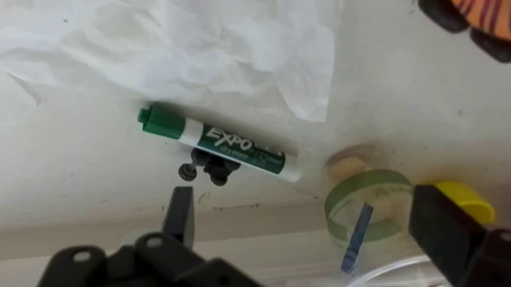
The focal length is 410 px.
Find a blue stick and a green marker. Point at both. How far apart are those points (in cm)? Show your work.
Blue stick: at (367, 210), depth ≈ 25.1 cm
Green marker: at (197, 134), depth ≈ 25.9 cm
Offset in the image plane ≈ 11.6 cm
Depth offset = 25.9 − 25.1 = 0.8 cm
Straight-line distance = √(offset in the image plane² + depth offset²) = √(11.6² + 0.8²) = 11.6 cm
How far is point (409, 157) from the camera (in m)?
0.31
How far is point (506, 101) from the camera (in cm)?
27.9
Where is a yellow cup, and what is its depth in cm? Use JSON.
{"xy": [476, 206], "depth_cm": 31.3}
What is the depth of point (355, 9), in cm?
22.4
